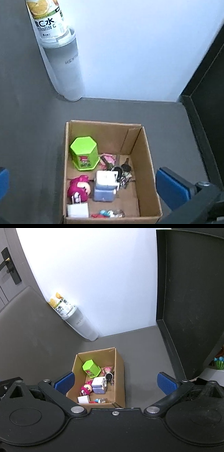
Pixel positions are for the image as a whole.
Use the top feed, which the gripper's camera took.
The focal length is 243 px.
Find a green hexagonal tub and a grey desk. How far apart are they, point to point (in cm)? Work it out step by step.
Green hexagonal tub: at (84, 152), depth ≈ 46.1 cm
Grey desk: at (165, 117), depth ≈ 61.7 cm
Difference across the image ≈ 22.5 cm
Depth difference = 61.7 − 46.1 = 15.6 cm
Straight-line distance = √(difference across the image² + depth difference²) = √(22.5² + 15.6²) = 27.4 cm
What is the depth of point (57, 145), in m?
0.527
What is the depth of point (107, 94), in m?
0.671
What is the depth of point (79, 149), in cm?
46.8
